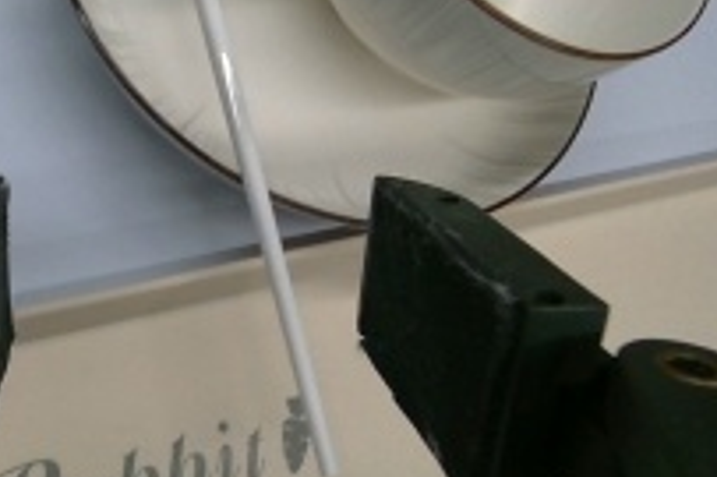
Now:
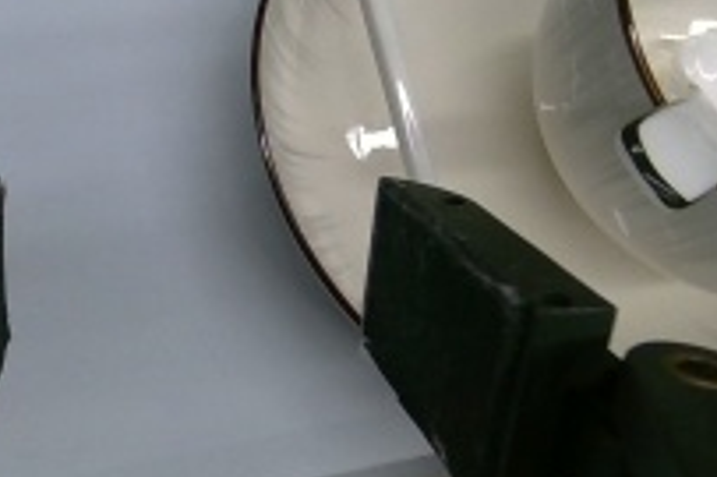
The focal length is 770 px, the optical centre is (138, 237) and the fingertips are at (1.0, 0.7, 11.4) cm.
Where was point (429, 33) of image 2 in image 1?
out of view
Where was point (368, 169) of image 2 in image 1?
out of view
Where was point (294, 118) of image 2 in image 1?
out of view
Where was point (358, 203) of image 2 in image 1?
[160, 28]
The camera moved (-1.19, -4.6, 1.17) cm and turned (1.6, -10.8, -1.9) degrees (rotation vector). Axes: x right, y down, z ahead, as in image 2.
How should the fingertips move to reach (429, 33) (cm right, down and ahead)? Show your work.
Match in image 1: out of view, so can't triangulate
Estimated depth ≈ 23.2 cm
Right of the camera = (x - centre x) × depth / focal length = (429 - 138) × 23.2 / 770 = 8.8 cm
Down from the camera = (y - centre y) × depth / focal length = (33 - 237) × 23.2 / 770 = -6.1 cm
From the fingertips = (right, down, depth) - fingertips = (8.8, -6.1, 23.2) - (1.0, 0.7, 11.4) = (7.8, -6.8, 11.8) cm
If I closed now, would that point be between the fingertips? no
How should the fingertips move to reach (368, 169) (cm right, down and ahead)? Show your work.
Match in image 1: out of view, so can't triangulate
Estimated depth ≈ 21.6 cm
Right of the camera = (x - centre x) × depth / focal length = (368 - 138) × 21.6 / 770 = 6.5 cm
Down from the camera = (y - centre y) × depth / focal length = (169 - 237) × 21.6 / 770 = -1.9 cm
From the fingertips = (right, down, depth) - fingertips = (6.5, -1.9, 21.6) - (1.0, 0.7, 11.4) = (5.5, -2.6, 10.2) cm
If I closed now, would that point be between the fingertips? no
